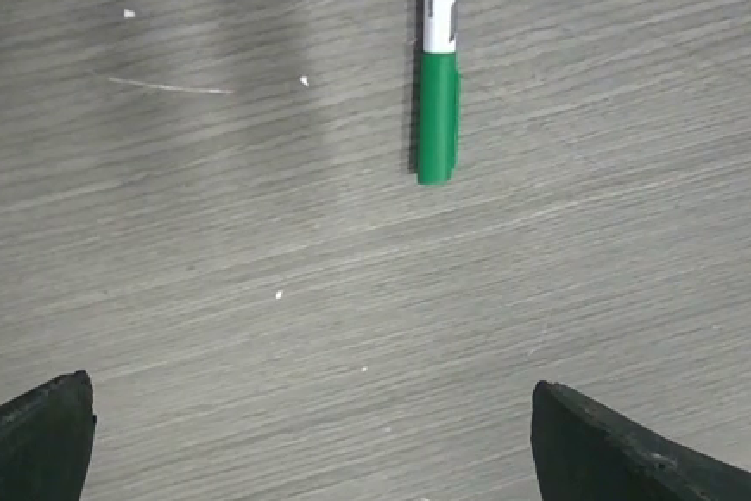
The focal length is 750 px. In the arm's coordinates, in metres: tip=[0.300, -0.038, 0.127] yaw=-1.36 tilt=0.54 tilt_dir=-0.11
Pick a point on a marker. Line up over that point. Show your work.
Marker: at (437, 135)
Going straight down, the gripper lands at: (252, 240)
Offset right in the image ≈ 0.059 m
Offset up in the image ≈ 0.034 m
Image right, in the arm's axes = (cos(yaw), sin(yaw)) = (cos(-1.36), sin(-1.36)) = (0.209, -0.978)
Image up, in the arm's axes = (-sin(yaw), cos(yaw)) = (0.978, 0.209)
Move = offset right × image right + offset up × image up = 0.059 × (0.209, -0.978) + 0.034 × (0.978, 0.209) = (0.046, -0.051) m
New position = tip + move = (0.300, -0.038) + (0.046, -0.051) = (0.346, -0.089) m
Distance to move = √(0.046² + (-0.051)²) = 0.069 m
Lined up before moving (within 0.02 m)? 0.069 ≥ 0.02, so no
